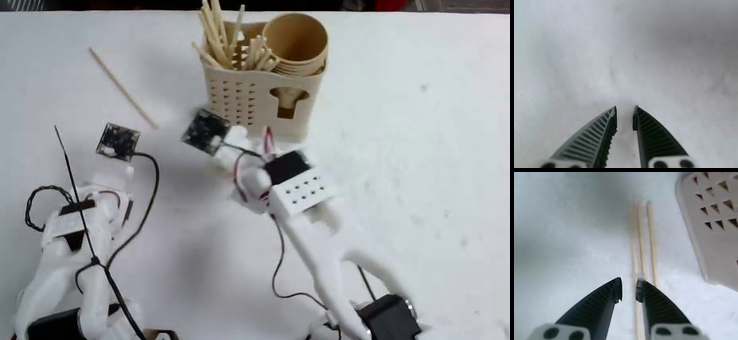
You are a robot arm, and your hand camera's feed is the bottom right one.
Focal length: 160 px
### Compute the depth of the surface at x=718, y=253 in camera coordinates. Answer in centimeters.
16.6 centimeters from the camera.

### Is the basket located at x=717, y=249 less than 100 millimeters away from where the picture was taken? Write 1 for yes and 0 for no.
0

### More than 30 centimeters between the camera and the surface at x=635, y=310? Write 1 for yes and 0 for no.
0

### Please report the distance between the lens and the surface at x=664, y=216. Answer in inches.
7.5 inches from the camera.

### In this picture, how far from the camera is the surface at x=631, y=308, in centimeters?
Roughly 19.8 centimeters from the viewpoint.

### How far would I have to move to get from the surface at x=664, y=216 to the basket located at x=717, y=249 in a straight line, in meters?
Somewhere around 0.069 meters.

